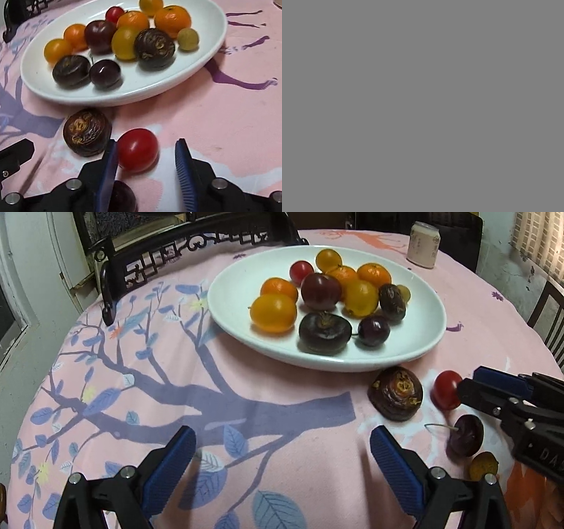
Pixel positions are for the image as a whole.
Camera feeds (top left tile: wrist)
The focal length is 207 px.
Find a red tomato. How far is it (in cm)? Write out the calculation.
Pixel: (137, 148)
Edges: (135, 128), (141, 172)
Size in the image = sqrt((141 - 135)^2 + (172 - 128)^2) = 44 px
Physical size: about 3.1 cm
Depth = focal length * physical size / size in the image = 207 * 3.1 / 44 = 14.6 cm
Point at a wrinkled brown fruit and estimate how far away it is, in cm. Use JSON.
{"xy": [86, 132], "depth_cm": 15.3}
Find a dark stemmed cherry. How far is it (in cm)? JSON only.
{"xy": [121, 204], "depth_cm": 10.9}
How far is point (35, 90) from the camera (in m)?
0.170
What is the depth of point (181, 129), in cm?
16.3
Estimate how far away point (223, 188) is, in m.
0.074
